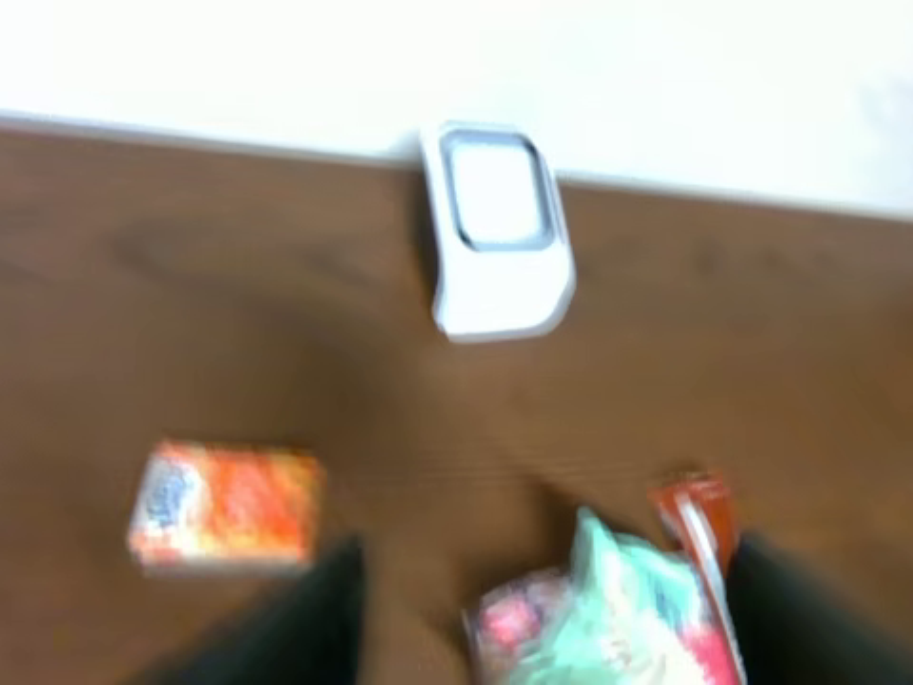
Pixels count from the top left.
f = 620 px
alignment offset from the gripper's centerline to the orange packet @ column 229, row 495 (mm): left by 147, then down by 117
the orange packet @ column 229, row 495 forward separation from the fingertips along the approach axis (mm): 154
